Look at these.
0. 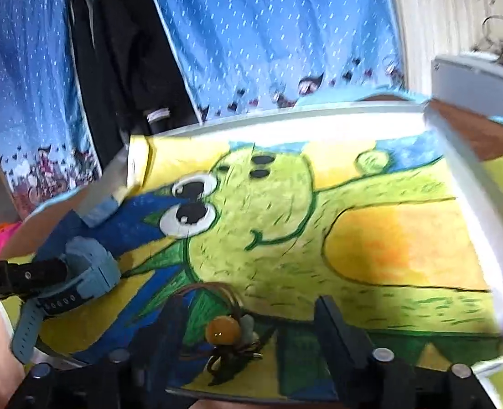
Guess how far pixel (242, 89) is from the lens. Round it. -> About 77 cm.
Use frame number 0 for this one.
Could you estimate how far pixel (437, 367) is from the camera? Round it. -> About 10 cm.
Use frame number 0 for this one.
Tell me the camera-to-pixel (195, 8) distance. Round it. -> About 65 cm.
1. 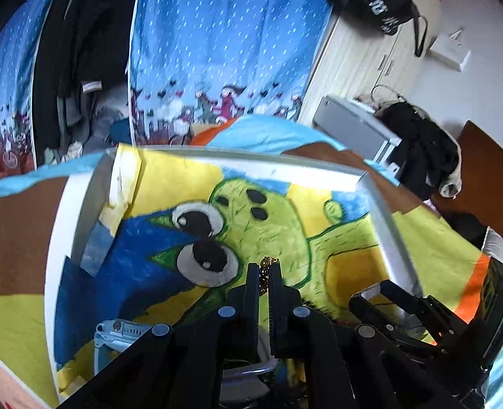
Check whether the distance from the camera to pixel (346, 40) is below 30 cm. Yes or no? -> No.
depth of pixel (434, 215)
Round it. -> About 36 cm.
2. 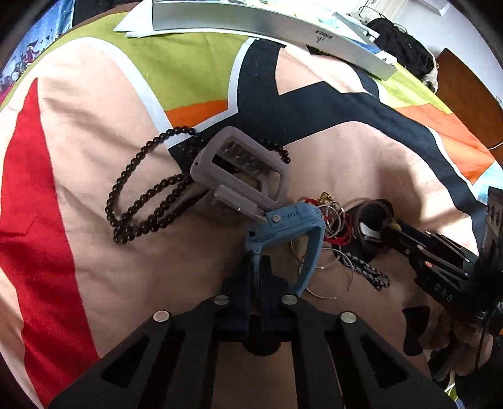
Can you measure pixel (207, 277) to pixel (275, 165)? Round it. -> About 8 cm.
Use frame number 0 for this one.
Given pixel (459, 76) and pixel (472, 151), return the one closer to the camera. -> Pixel (472, 151).
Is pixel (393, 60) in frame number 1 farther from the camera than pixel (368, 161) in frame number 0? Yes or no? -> Yes.
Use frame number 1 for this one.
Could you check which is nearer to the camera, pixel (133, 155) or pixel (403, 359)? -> Pixel (403, 359).
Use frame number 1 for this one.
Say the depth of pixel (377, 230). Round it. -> About 26 cm.
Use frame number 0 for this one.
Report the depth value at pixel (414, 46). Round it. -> About 66 cm.
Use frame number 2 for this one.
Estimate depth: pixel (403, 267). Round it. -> About 15 cm.
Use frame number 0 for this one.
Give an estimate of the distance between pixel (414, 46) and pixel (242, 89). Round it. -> About 56 cm.
